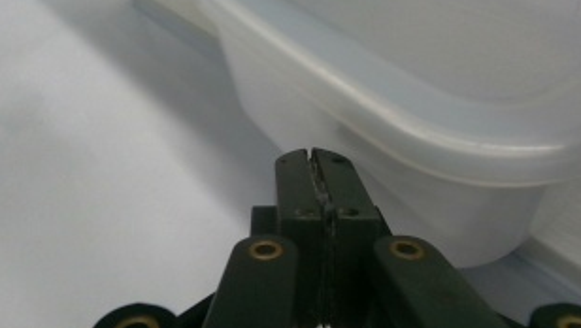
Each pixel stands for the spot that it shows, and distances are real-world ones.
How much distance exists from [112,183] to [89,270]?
40mm

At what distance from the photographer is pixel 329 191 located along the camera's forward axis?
0.086 m

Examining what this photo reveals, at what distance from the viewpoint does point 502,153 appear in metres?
0.085

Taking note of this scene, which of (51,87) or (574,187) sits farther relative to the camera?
(51,87)

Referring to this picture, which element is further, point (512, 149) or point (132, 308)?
point (512, 149)

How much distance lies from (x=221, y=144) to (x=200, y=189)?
24 mm

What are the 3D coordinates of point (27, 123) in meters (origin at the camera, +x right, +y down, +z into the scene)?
(-0.138, -0.021, 0.209)

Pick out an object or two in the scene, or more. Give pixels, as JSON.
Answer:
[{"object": "container", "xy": [442, 55]}]

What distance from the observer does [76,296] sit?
0.491ft

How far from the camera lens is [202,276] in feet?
0.488

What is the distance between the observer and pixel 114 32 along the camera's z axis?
246 millimetres

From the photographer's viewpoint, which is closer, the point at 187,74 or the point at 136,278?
the point at 136,278

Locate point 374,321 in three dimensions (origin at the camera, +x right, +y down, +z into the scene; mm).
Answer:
(15, 29, 75)

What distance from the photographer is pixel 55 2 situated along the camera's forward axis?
0.909 ft

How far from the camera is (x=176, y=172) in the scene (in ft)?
0.584

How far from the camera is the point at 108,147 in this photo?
192 millimetres

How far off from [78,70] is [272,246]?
0.680ft

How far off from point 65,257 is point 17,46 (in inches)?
6.57
